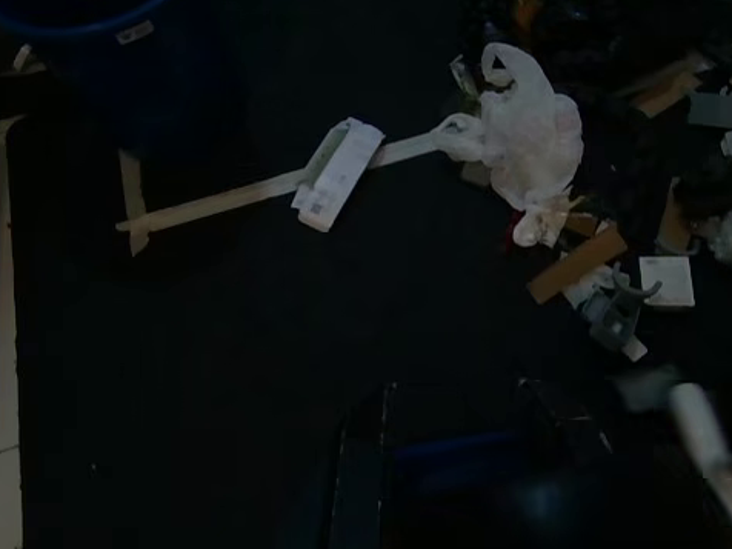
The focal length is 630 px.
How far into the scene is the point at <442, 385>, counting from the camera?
67.5 cm
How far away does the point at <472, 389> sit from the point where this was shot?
66.7 cm
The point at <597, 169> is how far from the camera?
76.7 cm
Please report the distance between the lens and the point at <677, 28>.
78.8 cm
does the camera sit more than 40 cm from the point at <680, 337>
Yes
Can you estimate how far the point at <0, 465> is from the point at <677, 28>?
96.5 cm
